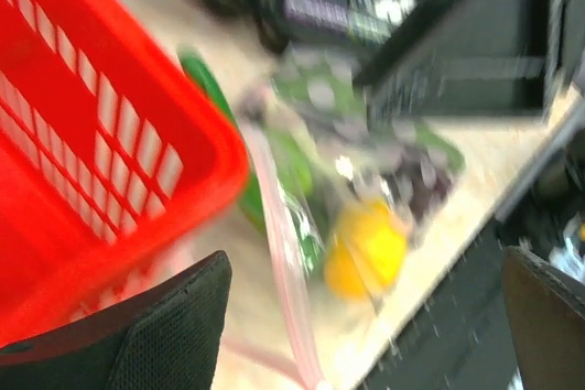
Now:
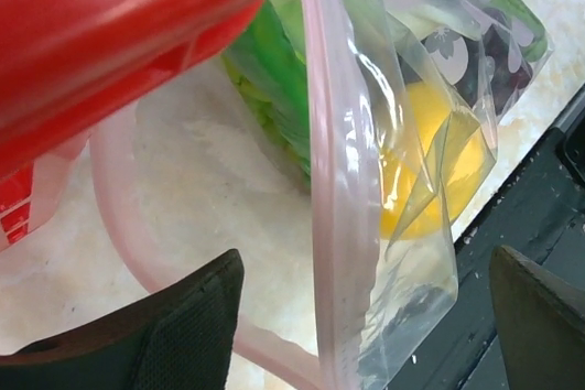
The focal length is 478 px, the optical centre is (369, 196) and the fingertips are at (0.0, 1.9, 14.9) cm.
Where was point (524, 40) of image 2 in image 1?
[440, 161]
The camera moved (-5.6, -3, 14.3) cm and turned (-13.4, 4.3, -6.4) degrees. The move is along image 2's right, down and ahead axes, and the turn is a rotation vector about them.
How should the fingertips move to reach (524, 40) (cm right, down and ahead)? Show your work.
Same point in image 1: (440, 161)
Lens distortion: small
Without the rotation = (440, 161) rotated by (13.4, -4.3, 6.4) degrees = (416, 52)
Parallax in x = 416 - 524 = -108 px
Pixels from centre = 416 - 369 = 47 px
Depth = (focal length · move right - pixels from centre · move ahead) / parallax = (478 · (-5.6) - 47 · 14.3) / (-108) = (-2676.8 - 672.1) / (-108) = -3348.9 / (-108) = 31.0 cm
Right of the camera ≈ 10.2 cm
Down from the camera ≈ -10.2 cm
Offset = (right, down, depth) - fingertips = (10.2, -10.2, 31.0) - (0.0, 1.9, 14.9) = (10.2, -12.1, 16.1) cm
Between the fingers? no
